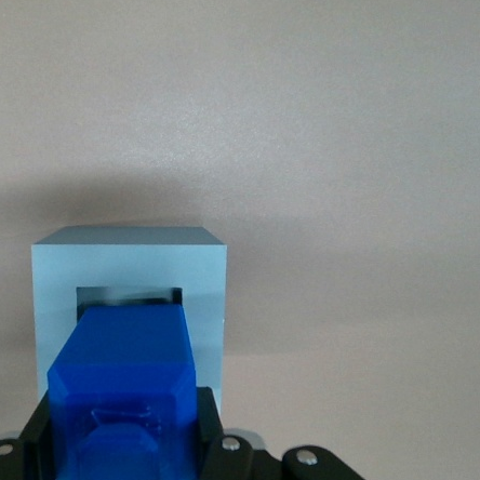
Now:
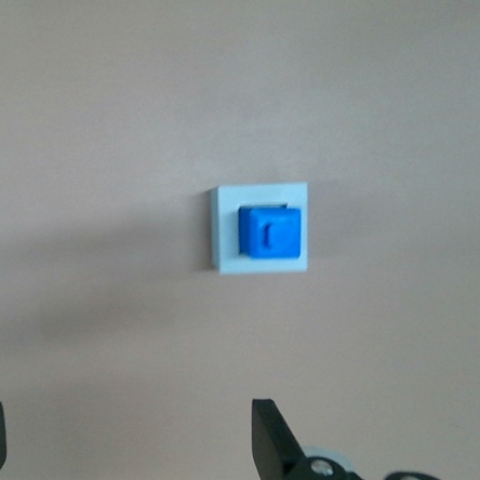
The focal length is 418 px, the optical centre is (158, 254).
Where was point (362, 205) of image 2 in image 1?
[332, 273]
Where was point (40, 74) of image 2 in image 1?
out of view
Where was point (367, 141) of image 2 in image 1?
[344, 155]
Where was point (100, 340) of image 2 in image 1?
out of view
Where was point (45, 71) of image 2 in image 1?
out of view
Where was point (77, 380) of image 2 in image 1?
out of view
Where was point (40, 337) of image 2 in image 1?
out of view
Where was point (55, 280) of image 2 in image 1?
out of view
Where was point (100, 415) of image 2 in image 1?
out of view
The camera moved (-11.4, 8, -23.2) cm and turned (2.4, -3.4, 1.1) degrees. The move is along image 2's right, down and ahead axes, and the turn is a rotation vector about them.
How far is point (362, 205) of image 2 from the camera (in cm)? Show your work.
Same point in image 1: (332, 273)
Lens distortion: small
Corrected for the turn = (332, 273) rotated by (-2.4, 3.4, -1.1) degrees = (363, 288)
Shift in y = 288 - 205 = 83 px
Pixels from centre = 288 - 254 = 34 px
Depth = (focal length · move down - pixels from centre · move ahead) / shift = (418 · 8 - 34 · (-23.2)) / 83 = (3344 - (-788.8)) / 83 = 4132.8 / 83 = 49.8 cm
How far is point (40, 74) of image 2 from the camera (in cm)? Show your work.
Same point in image 1: out of view, so can't triangulate
Estimated depth ≈ 48.9 cm
